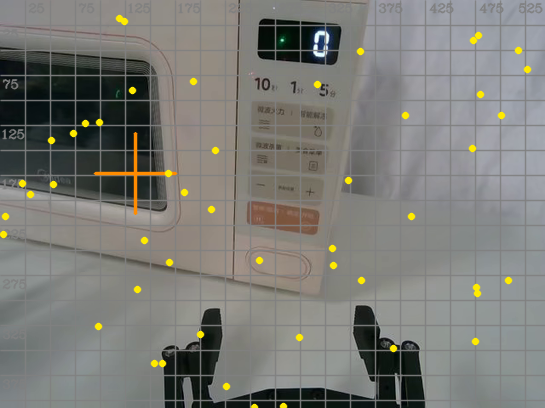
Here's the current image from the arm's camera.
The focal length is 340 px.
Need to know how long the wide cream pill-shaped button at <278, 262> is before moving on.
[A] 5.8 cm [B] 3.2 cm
[A]
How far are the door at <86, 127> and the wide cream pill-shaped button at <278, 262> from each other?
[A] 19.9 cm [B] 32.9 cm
[A]
